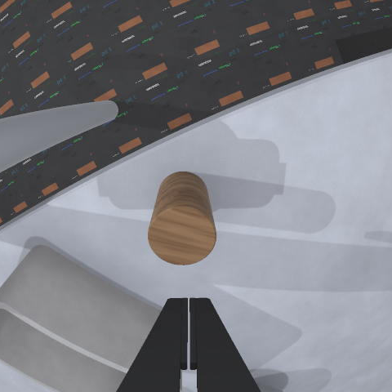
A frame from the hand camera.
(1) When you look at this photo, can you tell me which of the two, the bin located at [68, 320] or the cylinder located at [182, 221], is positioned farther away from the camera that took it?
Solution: the bin
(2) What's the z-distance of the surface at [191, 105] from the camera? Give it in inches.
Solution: 41.1 inches
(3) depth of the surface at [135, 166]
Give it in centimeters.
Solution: 16.9 centimeters
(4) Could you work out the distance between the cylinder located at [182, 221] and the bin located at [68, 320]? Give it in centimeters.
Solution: 11.0 centimeters
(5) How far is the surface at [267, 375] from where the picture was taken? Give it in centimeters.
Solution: 27.3 centimeters
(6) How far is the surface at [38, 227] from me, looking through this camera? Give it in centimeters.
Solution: 18.4 centimeters
